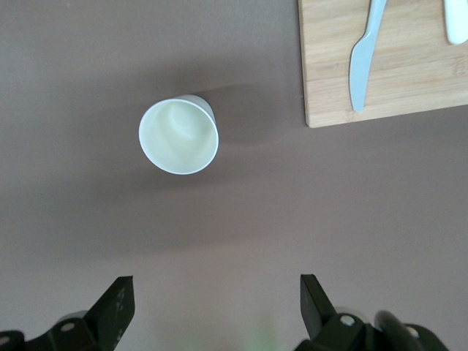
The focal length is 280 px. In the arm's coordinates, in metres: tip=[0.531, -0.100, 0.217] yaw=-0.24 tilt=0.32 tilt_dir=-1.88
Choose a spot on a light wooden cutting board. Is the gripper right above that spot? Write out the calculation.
Light wooden cutting board: at (395, 81)
Spot straight below the gripper: (229, 150)
Error right in the picture: about 0.188 m
Error up in the picture: about 0.085 m
Picture right, in the arm's axes = (cos(yaw), sin(yaw)) = (cos(-0.24), sin(-0.24)) = (0.971, -0.238)
Picture up, in the arm's axes = (-sin(yaw), cos(yaw)) = (0.238, 0.971)
Move = error right * picture right + error up * picture up = 0.188 * (0.971, -0.238) + 0.085 * (0.238, 0.971) = (0.203, 0.038) m
Goal = tip + move = (0.531, -0.100) + (0.203, 0.038) = (0.734, -0.062) m
Length of the move = sqrt(0.203^2 + 0.038^2) = 0.207 m
Lined up (within 0.02 m)? 0.207 >= 0.02, so no
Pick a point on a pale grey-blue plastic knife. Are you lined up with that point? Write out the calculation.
Pale grey-blue plastic knife: at (364, 55)
Spot straight below the gripper: (229, 150)
Error right in the picture: about 0.149 m
Error up in the picture: about 0.113 m
Picture right, in the arm's axes = (cos(yaw), sin(yaw)) = (cos(-0.24), sin(-0.24)) = (0.971, -0.238)
Picture up, in the arm's axes = (-sin(yaw), cos(yaw)) = (0.238, 0.971)
Move = error right * picture right + error up * picture up = 0.149 * (0.971, -0.238) + 0.113 * (0.238, 0.971) = (0.172, 0.074) m
Goal = tip + move = (0.531, -0.100) + (0.172, 0.074) = (0.703, -0.026) m
Length of the move = sqrt(0.172^2 + 0.074^2) = 0.187 m
Lined up (within 0.02 m)? 0.187 >= 0.02, so no
